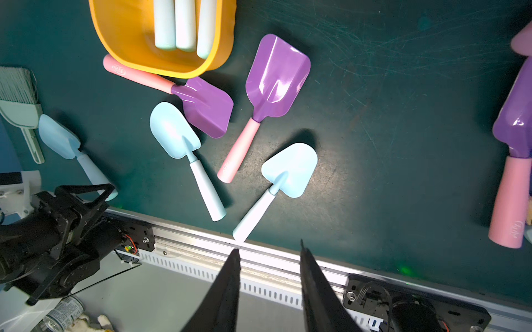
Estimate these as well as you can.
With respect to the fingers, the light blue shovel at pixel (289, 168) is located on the right.
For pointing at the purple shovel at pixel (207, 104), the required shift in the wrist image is up.
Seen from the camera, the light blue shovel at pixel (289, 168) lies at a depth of 27.5cm.
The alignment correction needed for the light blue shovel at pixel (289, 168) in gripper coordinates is 3.2cm right and 4.9cm down.
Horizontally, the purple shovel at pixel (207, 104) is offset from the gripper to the left.
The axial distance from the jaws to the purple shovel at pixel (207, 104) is 21.1cm.
